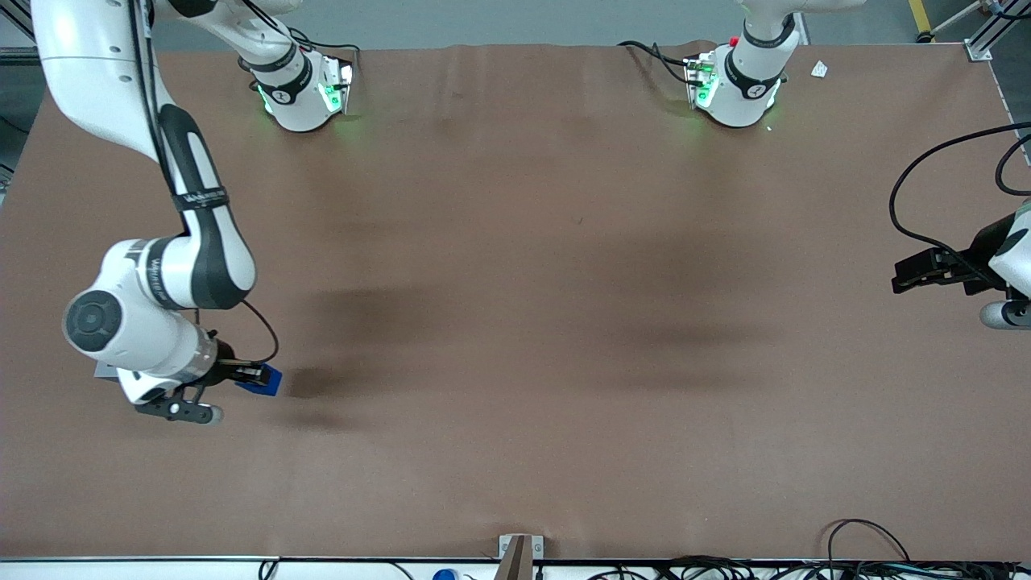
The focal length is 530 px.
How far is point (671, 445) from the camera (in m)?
1.022
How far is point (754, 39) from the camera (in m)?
1.070
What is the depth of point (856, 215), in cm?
118.7
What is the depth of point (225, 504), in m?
1.000
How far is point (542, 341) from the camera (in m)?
1.101
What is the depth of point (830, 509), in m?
0.978
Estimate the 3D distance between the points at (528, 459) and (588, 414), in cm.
14.5
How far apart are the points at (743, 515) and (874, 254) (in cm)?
63.6
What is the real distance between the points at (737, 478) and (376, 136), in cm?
108.7
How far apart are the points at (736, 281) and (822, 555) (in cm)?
53.2
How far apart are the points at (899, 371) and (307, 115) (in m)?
1.398
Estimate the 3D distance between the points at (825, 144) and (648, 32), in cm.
148.3
